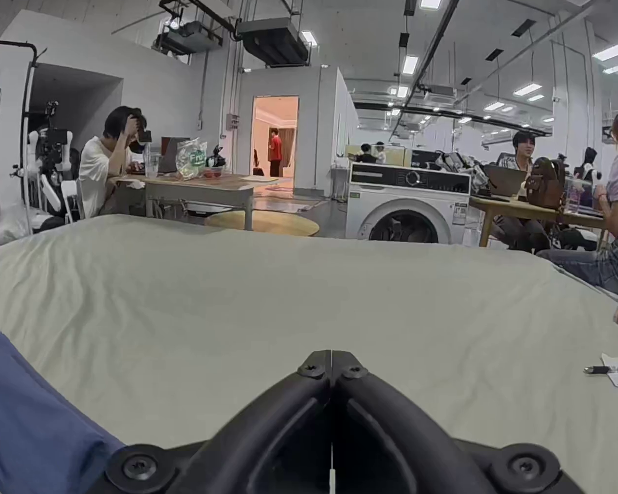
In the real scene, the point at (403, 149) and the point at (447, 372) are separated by 7.26 metres, point to point.
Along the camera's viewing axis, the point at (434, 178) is 1.17 metres out.
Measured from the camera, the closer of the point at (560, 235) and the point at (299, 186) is the point at (560, 235).
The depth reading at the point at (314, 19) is 5.60 metres.
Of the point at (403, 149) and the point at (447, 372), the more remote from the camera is the point at (403, 149).
